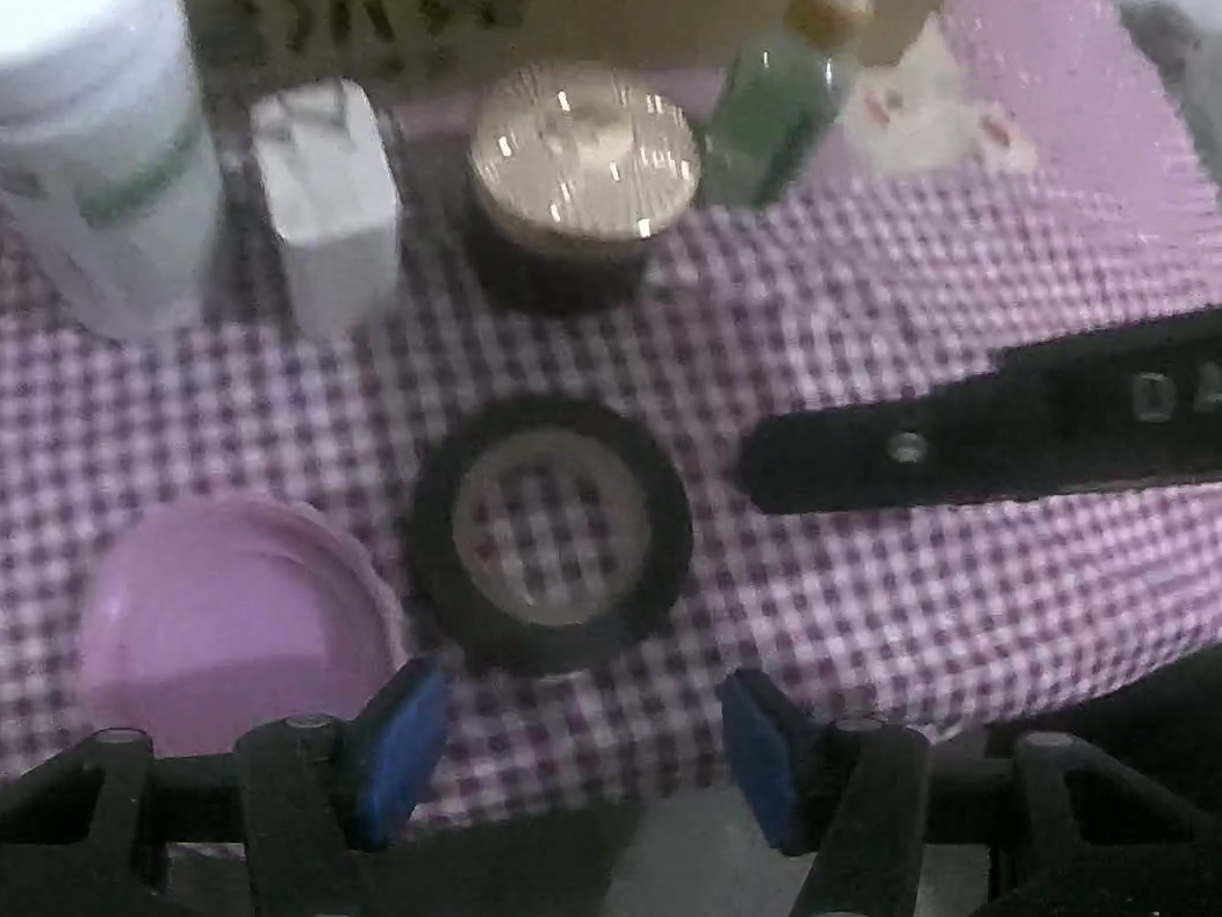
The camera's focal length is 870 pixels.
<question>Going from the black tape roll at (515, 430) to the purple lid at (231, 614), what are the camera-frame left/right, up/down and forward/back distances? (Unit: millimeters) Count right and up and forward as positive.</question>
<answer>[-61, -40, -16]</answer>
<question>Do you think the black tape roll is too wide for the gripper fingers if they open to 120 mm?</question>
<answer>nope</answer>
